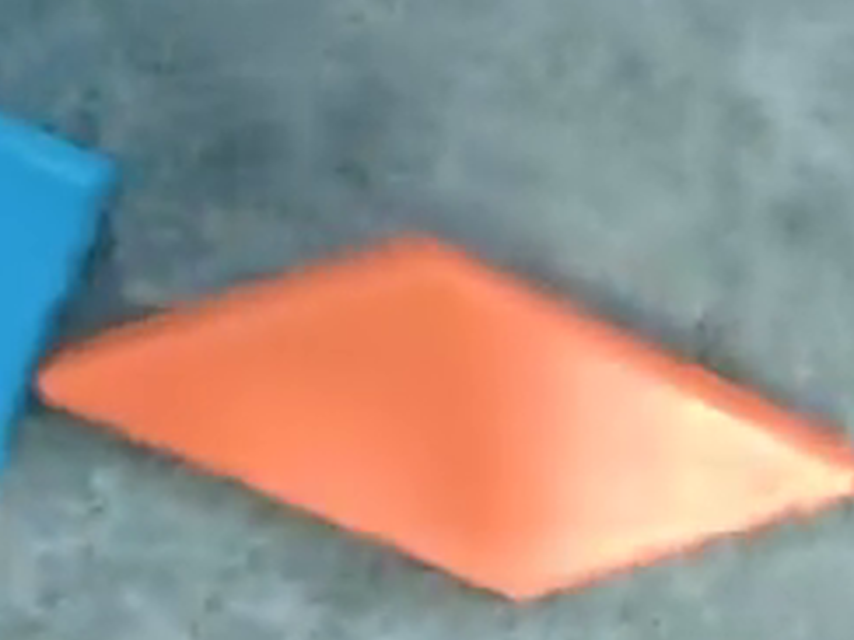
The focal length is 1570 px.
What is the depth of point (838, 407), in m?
0.147
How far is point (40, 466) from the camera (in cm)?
14.4
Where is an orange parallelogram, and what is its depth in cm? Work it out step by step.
Location: (397, 386)
Edge pixels: (406, 551), (520, 281)
Size in pixels = sqrt((520 - 406)^2 + (551 - 281)^2) = 293 px
Real size ≈ 2.6 cm
Depth = focal length * real size / size in pixels = 1570 * 2.6 / 293 = 13.9 cm
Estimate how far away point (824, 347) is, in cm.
14.5
